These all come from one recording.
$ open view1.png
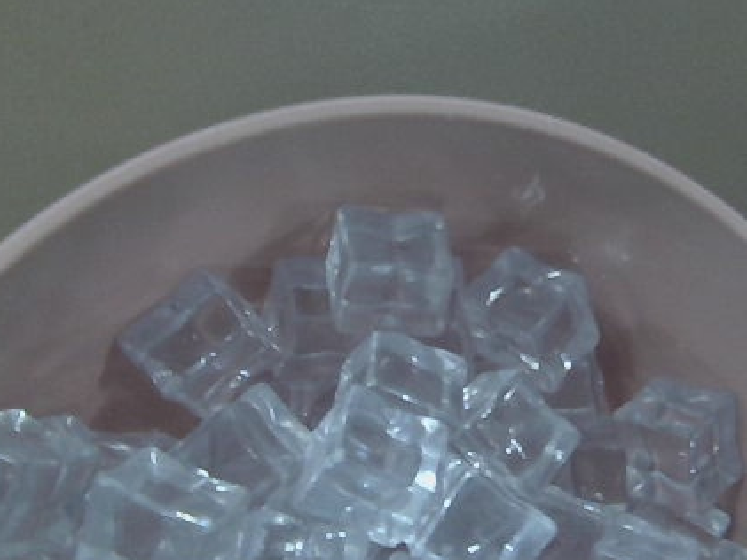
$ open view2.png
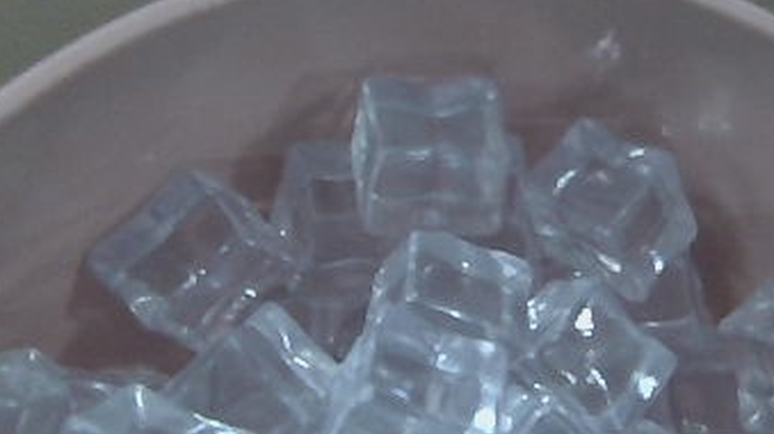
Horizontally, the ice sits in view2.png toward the right.
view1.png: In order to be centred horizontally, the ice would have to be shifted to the right.
